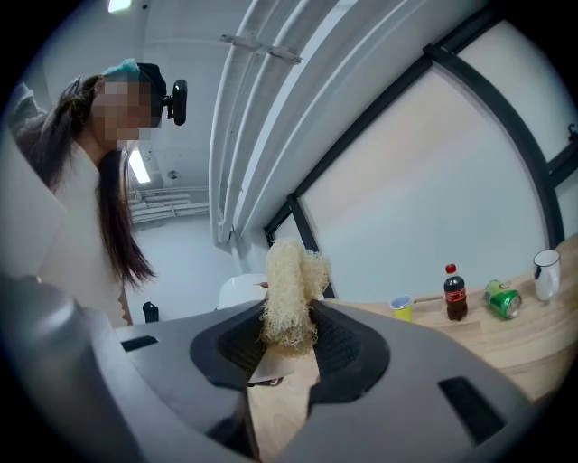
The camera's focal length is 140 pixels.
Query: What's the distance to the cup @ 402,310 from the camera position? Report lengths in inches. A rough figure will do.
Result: 13
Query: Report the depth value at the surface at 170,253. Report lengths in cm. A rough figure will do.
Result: 214
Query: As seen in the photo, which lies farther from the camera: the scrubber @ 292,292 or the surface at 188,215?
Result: surface at 188,215
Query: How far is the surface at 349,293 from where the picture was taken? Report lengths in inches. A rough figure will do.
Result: 44
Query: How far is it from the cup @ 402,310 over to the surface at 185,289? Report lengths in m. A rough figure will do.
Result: 2.95
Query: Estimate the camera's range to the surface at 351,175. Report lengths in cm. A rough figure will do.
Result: 92
